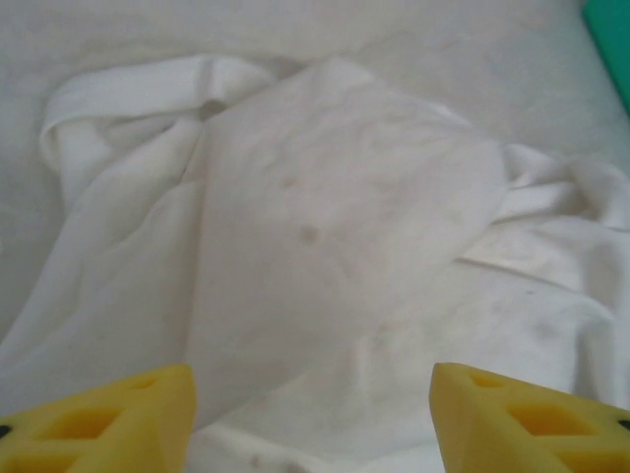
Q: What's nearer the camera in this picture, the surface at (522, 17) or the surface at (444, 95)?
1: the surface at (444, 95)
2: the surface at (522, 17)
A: 1
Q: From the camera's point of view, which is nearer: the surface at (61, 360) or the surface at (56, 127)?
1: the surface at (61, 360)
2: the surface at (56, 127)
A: 1
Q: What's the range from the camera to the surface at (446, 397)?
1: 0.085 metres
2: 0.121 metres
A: 1
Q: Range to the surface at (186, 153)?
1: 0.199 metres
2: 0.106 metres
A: 1
